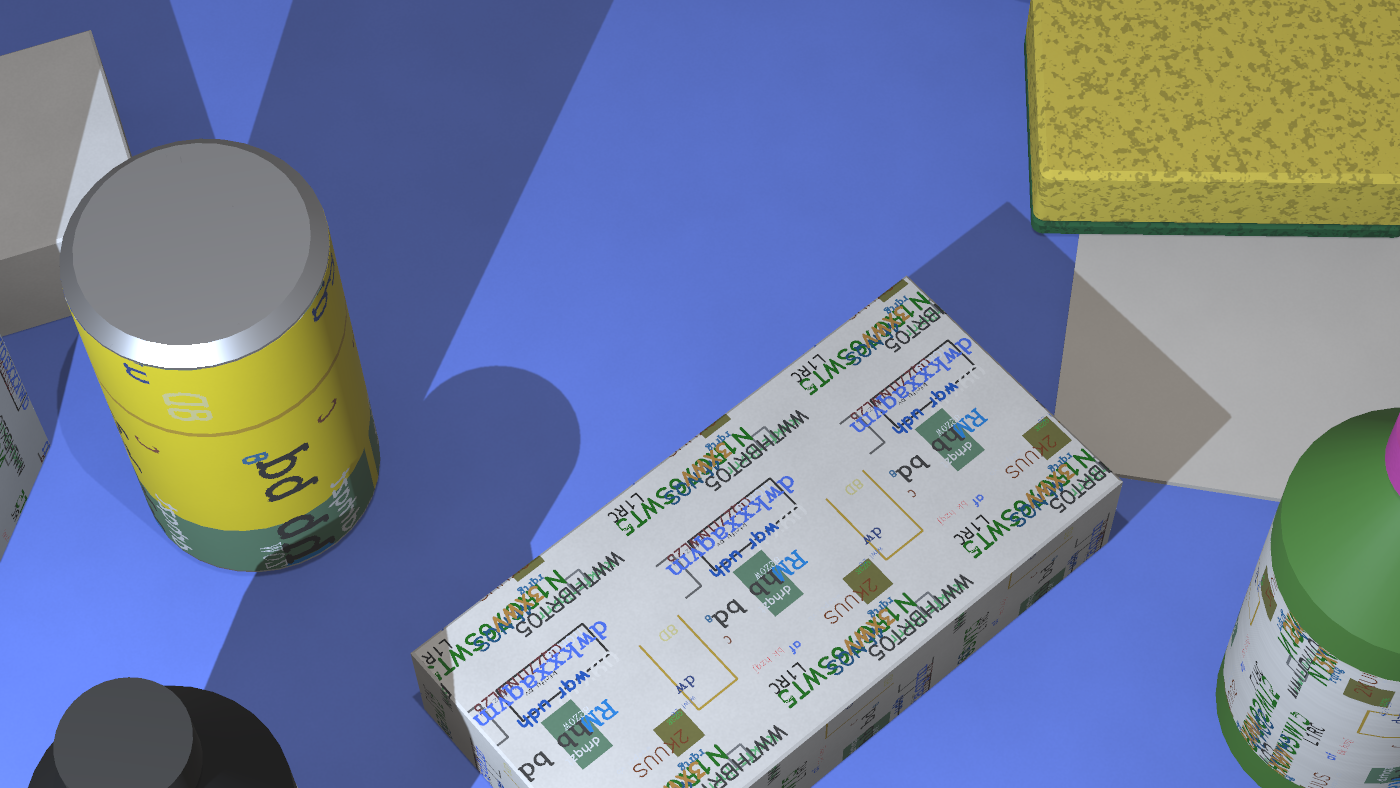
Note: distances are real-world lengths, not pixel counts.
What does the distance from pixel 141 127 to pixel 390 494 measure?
0.148m

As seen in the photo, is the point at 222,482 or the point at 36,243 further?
the point at 36,243

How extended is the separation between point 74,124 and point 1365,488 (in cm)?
38.0

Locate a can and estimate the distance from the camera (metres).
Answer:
(225, 351), 0.688 metres

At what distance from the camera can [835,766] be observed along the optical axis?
761 millimetres

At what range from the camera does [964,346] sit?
780 millimetres

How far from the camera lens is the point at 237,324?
68.9 cm

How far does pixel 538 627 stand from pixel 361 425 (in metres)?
0.076

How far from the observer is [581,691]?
732 millimetres

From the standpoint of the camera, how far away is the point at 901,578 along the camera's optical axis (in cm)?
74.6

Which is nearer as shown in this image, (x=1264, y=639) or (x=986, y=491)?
(x=1264, y=639)

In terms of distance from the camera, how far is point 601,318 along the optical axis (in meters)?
0.830

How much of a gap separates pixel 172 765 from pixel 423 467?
0.203 metres

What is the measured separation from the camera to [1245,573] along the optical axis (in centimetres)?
78.8

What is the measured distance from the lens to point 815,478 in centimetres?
76.1

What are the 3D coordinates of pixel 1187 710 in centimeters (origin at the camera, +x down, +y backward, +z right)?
(8.5, -76.9, 13.0)

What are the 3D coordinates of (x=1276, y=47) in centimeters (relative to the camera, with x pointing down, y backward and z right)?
(-10.0, -83.2, 16.7)
